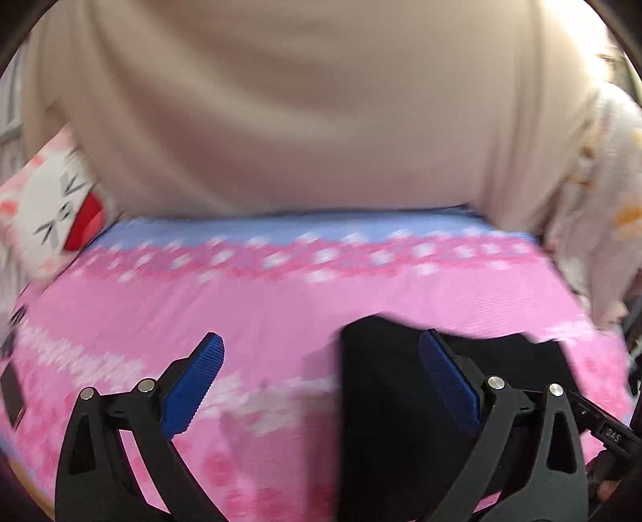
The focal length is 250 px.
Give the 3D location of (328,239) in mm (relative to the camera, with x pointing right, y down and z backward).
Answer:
(17, -43, -494)

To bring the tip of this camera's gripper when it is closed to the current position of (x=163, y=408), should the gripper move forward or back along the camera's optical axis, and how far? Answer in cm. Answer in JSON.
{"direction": "back", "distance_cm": 7.4}

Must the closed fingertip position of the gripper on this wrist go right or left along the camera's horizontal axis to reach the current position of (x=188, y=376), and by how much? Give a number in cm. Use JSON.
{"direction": "left", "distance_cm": 4.9}

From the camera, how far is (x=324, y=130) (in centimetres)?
35.5

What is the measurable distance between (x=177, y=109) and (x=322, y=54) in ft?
0.83

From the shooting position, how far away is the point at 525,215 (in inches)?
18.38

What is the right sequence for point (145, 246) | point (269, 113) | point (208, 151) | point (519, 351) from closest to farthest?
point (519, 351) < point (269, 113) < point (208, 151) < point (145, 246)

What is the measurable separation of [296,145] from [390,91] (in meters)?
0.18

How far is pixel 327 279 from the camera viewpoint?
15.90 inches

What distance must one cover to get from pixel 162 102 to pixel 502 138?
64.8 centimetres

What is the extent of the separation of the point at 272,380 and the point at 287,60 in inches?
16.95

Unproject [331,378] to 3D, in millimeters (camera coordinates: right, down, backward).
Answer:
(13, 134, -262)

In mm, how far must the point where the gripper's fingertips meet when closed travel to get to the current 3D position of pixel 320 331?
196

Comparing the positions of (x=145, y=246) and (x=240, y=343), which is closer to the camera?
(x=240, y=343)

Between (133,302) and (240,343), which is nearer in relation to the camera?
(240,343)

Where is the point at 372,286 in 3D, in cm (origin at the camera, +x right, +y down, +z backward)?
(8.4, 4.0, -39.1)

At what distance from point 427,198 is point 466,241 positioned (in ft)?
0.44

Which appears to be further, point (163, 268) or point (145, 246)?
point (145, 246)

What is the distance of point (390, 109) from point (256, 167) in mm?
249

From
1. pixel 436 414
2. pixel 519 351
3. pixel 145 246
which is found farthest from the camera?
pixel 145 246

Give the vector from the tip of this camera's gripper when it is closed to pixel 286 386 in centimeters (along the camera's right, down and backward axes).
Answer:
(-3.7, 10.6, -12.2)

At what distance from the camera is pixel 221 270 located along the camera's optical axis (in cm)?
41.4

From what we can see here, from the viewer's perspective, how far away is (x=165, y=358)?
0.27 m

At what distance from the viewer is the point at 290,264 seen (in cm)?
43.3

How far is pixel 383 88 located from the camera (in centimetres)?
30.3

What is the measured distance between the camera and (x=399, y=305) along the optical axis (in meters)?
0.35

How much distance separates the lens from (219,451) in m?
0.18
